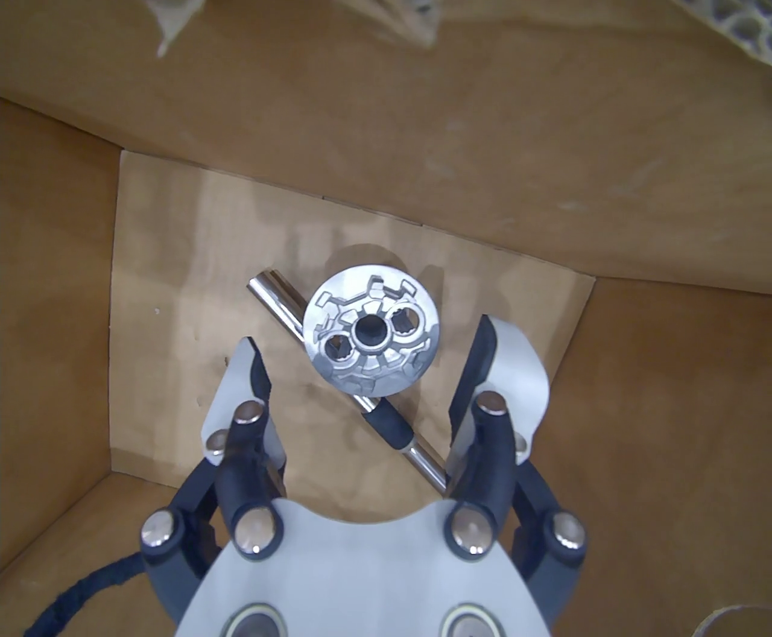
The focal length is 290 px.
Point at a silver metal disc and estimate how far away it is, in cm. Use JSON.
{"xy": [371, 324], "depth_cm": 12.7}
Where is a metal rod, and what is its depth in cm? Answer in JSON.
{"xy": [285, 304], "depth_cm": 15.8}
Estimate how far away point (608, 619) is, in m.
0.112
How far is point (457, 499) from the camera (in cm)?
6.4
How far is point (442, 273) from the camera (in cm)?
17.0
